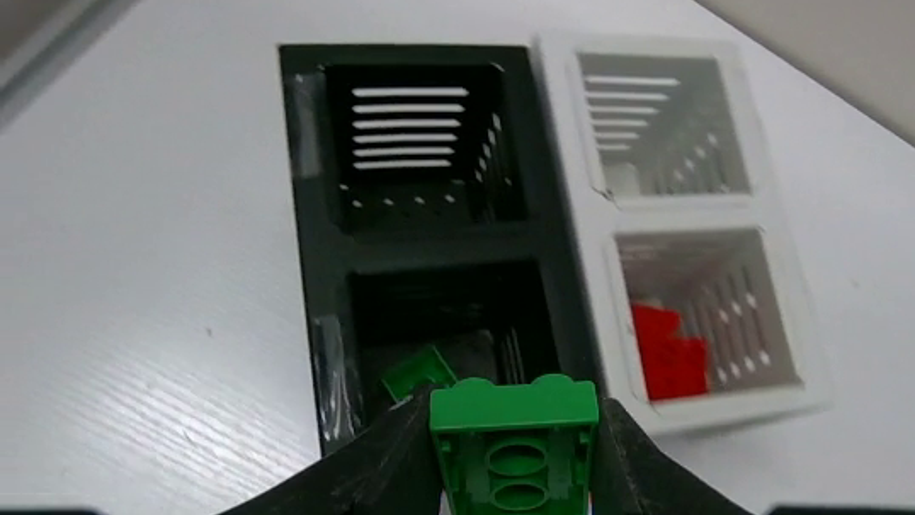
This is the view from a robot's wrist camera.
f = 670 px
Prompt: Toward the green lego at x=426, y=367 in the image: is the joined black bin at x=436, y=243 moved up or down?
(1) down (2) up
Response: (1)

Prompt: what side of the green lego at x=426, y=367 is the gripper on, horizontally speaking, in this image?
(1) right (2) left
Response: (1)

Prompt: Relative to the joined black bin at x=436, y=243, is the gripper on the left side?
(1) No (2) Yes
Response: (1)

